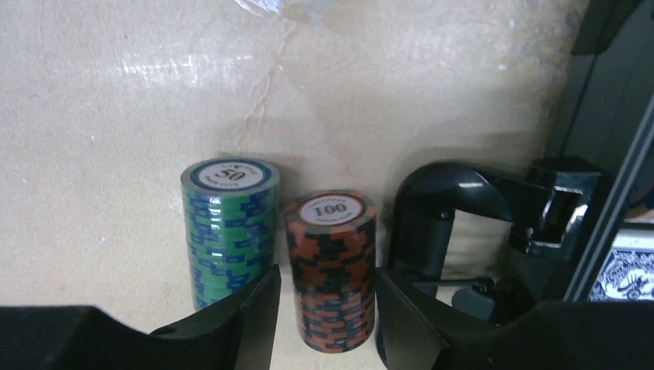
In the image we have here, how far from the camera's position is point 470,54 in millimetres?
136

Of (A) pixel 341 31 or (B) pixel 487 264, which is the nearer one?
(A) pixel 341 31

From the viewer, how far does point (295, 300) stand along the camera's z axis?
0.508ft

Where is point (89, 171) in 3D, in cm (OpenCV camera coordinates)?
(-12.1, -0.9, 16.4)

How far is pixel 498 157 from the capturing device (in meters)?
0.154

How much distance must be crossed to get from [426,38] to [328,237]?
8.9 cm

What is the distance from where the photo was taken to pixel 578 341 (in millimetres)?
33

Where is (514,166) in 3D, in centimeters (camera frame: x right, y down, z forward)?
(8.5, -1.0, 15.6)

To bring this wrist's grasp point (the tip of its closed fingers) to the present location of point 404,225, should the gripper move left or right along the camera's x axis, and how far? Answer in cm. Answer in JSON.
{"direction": "right", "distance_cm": 3.5}

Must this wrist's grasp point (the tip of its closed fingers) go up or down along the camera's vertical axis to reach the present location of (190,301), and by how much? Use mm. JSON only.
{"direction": "down", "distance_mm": 31}

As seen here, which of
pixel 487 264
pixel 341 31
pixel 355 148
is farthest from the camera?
pixel 487 264

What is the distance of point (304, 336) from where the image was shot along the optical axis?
158mm

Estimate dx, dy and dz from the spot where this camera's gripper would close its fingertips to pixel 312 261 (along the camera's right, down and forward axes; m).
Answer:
(-0.006, -0.006, -0.009)

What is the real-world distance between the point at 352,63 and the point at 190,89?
71mm

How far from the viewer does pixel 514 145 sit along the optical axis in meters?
0.151

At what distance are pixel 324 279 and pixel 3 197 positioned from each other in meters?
0.174

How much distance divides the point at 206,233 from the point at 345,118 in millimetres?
77

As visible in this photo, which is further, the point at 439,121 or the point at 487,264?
the point at 487,264

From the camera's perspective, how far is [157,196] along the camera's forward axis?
0.169 m

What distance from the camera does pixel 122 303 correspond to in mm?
200

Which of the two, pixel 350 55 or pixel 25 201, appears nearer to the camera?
pixel 350 55

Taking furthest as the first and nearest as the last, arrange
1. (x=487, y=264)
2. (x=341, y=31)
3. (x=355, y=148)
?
(x=487, y=264)
(x=355, y=148)
(x=341, y=31)

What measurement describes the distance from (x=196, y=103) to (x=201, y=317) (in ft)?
0.329

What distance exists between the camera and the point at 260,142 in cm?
15.5

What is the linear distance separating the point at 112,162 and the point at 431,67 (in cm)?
15.5

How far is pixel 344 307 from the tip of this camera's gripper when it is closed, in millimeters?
17

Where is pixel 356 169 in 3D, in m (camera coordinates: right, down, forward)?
(0.011, -0.009, 0.159)
